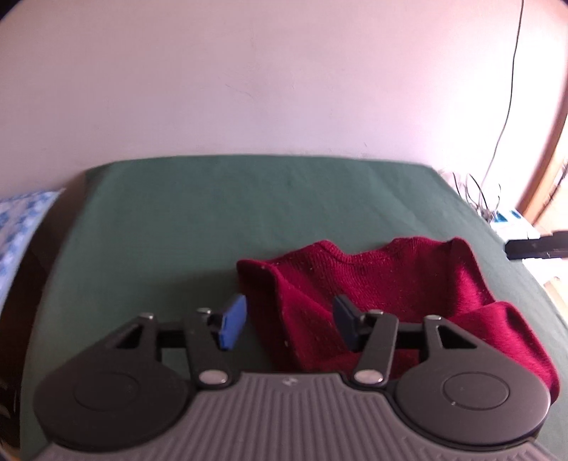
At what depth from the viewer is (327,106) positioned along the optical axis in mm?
429

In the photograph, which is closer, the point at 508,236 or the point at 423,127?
the point at 423,127

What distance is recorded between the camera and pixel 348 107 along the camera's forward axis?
1.452 feet

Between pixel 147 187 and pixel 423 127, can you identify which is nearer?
pixel 147 187

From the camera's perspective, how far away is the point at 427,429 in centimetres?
3.9

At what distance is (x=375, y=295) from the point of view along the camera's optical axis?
258 millimetres

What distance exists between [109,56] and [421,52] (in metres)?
0.57

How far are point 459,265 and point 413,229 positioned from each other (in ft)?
0.34

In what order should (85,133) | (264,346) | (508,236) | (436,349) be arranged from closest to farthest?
(436,349) → (264,346) → (85,133) → (508,236)

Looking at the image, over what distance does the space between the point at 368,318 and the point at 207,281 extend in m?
0.18

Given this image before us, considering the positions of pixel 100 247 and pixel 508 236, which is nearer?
pixel 100 247

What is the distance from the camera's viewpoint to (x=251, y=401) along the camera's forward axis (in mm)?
50

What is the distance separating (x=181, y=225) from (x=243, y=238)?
0.257ft

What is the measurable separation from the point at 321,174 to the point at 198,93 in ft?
0.84

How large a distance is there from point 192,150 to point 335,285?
318 mm

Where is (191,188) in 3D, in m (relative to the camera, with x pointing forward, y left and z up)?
(0.358, 0.152, 0.074)

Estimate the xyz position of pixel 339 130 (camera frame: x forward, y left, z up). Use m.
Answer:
(0.468, -0.086, 0.208)

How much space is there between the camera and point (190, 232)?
0.29 m

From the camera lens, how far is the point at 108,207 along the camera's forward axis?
0.948 ft

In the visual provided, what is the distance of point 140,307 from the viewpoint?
19.9 cm

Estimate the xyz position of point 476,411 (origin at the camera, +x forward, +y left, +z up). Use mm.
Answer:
(40, -42, -40)

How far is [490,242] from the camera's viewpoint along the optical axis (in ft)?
1.33

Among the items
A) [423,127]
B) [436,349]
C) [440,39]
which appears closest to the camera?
[436,349]
